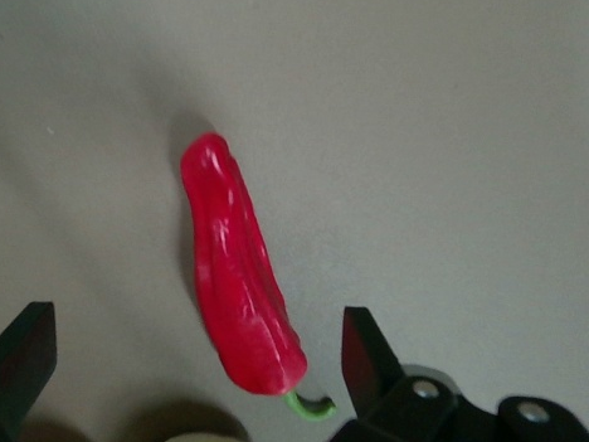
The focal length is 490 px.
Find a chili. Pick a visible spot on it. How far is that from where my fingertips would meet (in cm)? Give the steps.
Where the fingertips would meet: at (199, 334), depth: about 16.4 cm
Chili: at (238, 271), depth: about 22.5 cm
Ahead = object depth - fingertip depth = 22.5 - 16.4 = 6.1 cm
Right of the fingertips: about 1.4 cm
Down from the fingertips: about -0.6 cm
Straight-line distance = sqrt(ahead^2 + right^2 + down^2) = sqrt(6.1^2 + 1.4^2 + (-0.6)^2) = 6.3 cm
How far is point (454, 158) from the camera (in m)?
0.269
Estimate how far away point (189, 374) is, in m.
0.268
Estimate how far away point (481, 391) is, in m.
0.291
